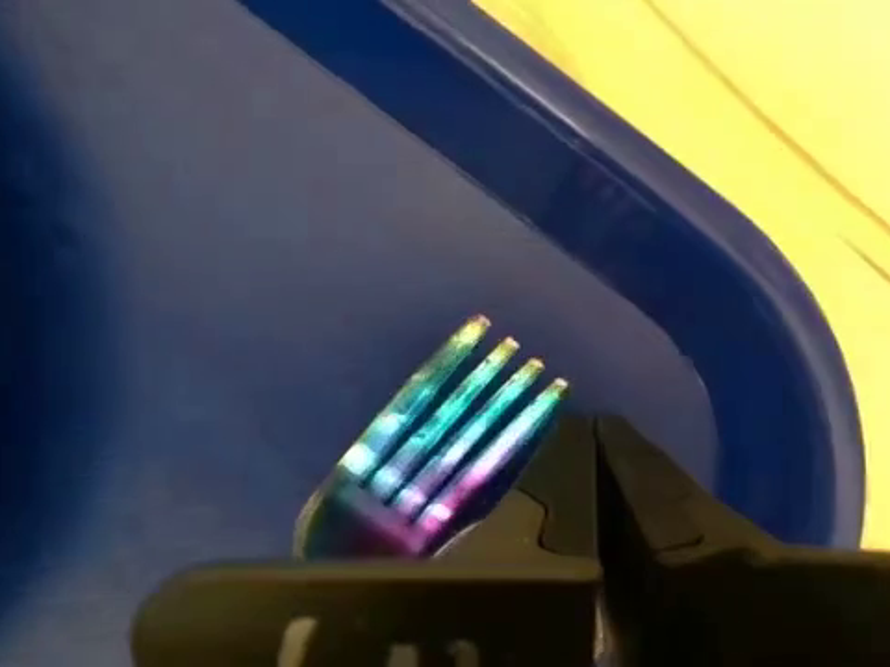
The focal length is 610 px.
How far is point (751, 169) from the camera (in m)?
0.127
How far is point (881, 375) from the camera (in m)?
0.131
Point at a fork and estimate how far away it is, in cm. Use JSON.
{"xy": [434, 445], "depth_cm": 12.1}
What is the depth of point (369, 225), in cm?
12.2
